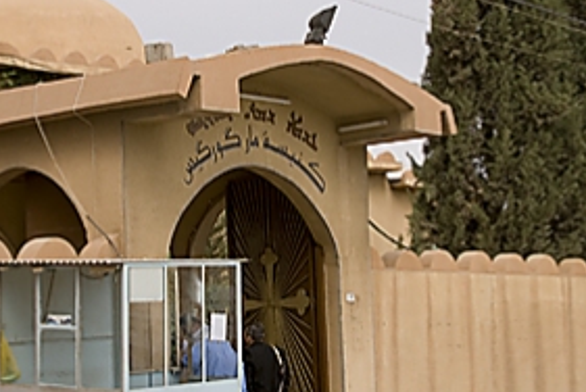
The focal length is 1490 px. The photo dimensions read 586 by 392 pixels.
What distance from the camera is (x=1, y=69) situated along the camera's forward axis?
2035 cm

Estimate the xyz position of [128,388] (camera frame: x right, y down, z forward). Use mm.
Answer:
(-1298, 1520, 11755)

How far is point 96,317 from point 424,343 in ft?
20.1

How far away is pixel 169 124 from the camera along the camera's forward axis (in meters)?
14.0

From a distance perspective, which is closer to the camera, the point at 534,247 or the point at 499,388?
the point at 499,388

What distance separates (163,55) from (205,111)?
1623mm

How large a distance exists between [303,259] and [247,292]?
82cm

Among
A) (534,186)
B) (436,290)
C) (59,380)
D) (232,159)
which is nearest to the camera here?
(59,380)

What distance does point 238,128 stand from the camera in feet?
48.1

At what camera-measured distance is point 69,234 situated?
17196 millimetres

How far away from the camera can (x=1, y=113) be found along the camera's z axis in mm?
14048

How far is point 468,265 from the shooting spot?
18.2 meters

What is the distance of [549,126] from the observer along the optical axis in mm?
25851

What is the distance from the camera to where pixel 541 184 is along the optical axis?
82.9ft

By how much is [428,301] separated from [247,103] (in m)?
4.00

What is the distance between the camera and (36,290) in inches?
490

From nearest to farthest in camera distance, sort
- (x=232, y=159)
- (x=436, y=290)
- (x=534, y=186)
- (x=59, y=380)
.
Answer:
1. (x=59, y=380)
2. (x=232, y=159)
3. (x=436, y=290)
4. (x=534, y=186)

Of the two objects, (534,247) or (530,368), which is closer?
(530,368)

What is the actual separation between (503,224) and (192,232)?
339 inches

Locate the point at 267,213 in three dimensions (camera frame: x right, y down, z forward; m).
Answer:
(-0.28, 0.20, 16.52)

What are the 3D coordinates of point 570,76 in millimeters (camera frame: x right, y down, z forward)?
(5833, -2527, 31709)

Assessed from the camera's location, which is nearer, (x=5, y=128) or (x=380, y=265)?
(x=5, y=128)

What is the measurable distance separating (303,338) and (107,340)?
14.9 ft
